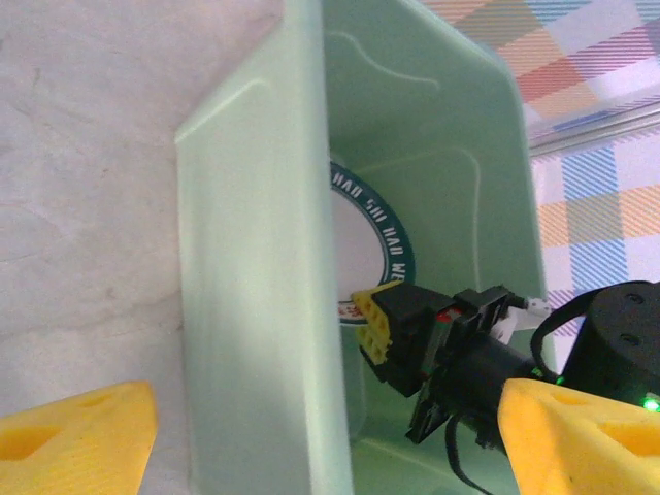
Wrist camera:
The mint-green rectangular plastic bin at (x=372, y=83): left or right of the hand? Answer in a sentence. The side of the gripper that the mint-green rectangular plastic bin at (x=372, y=83) is on is the right.
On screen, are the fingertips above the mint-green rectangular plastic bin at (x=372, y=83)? No.
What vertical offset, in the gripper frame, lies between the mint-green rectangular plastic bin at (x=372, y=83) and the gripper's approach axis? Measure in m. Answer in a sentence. Relative to where the jaws point in the wrist view, the mint-green rectangular plastic bin at (x=372, y=83) is 0.050 meters up.
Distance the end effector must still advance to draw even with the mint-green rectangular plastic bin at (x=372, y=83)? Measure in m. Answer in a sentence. The gripper's remaining advance to be level with the mint-green rectangular plastic bin at (x=372, y=83) is 0.277 meters.
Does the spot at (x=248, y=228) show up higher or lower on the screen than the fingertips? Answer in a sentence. In the photo, the spot at (x=248, y=228) appears higher than the fingertips.
